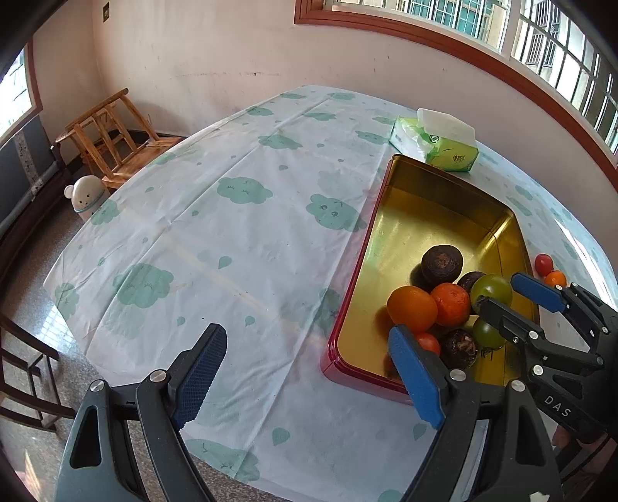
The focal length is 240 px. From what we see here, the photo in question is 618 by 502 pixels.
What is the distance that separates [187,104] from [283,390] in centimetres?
156.5

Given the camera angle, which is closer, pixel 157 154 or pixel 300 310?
pixel 300 310

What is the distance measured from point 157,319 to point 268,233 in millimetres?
127

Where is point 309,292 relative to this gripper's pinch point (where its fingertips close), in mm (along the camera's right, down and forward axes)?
(2, -11, 58)

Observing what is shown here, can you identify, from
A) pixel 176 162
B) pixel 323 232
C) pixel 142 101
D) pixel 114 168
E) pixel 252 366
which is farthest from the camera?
pixel 142 101

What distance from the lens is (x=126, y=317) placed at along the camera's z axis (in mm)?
159

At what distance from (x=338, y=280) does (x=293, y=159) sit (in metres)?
0.186

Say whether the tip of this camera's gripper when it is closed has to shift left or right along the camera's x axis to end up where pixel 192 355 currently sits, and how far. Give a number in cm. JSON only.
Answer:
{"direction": "left", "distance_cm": 4.5}

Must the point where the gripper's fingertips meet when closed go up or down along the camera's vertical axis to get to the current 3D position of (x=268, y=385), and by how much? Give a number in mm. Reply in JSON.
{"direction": "down", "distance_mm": 49}

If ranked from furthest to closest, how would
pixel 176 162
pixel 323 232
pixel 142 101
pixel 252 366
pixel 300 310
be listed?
1. pixel 142 101
2. pixel 176 162
3. pixel 323 232
4. pixel 300 310
5. pixel 252 366

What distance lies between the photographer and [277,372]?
0.151 meters

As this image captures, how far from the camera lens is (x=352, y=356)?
0.525ft

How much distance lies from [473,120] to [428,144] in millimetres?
572

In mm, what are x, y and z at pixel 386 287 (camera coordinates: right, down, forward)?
(67, 21, 194)

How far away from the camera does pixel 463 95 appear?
513 millimetres

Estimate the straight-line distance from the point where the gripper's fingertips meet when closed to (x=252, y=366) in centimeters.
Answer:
5.7

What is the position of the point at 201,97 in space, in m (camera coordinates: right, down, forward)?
(-0.594, -0.925, 1.000)

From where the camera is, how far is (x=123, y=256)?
0.629 ft

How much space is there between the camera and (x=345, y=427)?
0.131m

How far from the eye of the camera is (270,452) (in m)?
0.118

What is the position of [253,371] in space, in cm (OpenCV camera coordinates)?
(-3.7, 7.5, 15.0)

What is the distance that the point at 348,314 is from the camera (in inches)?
7.02

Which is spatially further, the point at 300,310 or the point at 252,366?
the point at 300,310

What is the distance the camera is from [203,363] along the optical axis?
0.083 m

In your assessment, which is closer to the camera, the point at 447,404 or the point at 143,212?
the point at 447,404

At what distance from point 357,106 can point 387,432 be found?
22.99 inches

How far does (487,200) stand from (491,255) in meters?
0.067
